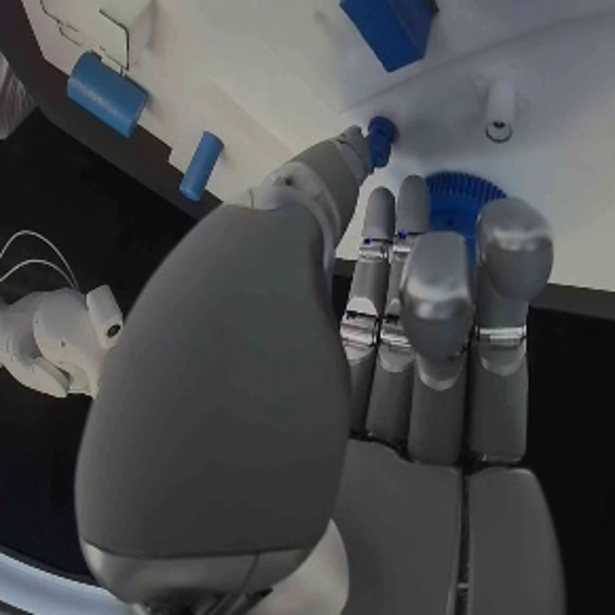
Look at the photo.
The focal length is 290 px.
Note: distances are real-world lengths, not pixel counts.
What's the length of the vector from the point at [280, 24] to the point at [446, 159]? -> 8.8 cm
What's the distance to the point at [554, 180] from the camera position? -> 8.9 cm
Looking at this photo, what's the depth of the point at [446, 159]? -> 11.7 cm
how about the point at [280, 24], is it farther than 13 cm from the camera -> nope
